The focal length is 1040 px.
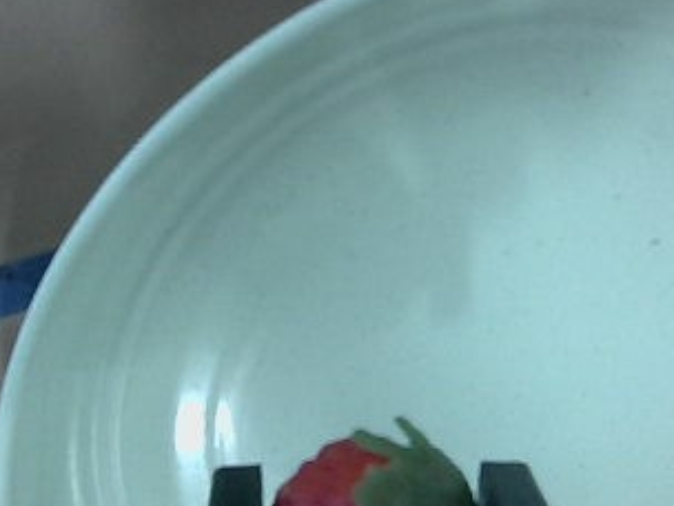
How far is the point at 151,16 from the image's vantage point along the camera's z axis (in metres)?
0.168

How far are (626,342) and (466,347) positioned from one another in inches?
1.29

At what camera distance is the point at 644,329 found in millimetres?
204

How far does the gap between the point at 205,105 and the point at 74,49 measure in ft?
0.106

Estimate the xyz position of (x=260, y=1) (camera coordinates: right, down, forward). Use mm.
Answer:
(-13, -41, 171)

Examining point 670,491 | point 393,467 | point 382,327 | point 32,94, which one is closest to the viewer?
point 393,467

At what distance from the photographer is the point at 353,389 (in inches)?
7.65

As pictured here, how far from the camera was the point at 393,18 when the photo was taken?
0.157 metres

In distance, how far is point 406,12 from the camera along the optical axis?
0.157 meters

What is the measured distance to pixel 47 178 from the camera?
175mm

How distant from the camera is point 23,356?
0.159m

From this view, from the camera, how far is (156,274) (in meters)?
0.170

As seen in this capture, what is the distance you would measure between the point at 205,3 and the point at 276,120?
0.024 meters

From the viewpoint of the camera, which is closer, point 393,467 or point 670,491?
point 393,467

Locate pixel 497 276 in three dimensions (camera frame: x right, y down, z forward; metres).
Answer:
(0.030, 0.004, 0.193)

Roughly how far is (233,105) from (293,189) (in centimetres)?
2.4

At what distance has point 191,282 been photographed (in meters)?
0.175

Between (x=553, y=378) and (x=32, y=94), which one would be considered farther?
(x=553, y=378)

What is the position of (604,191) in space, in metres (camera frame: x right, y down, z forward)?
(0.048, -0.011, 0.190)

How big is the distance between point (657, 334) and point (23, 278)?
121mm

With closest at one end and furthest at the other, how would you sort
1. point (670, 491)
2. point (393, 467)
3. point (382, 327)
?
point (393, 467), point (382, 327), point (670, 491)

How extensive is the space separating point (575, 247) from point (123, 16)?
91 mm
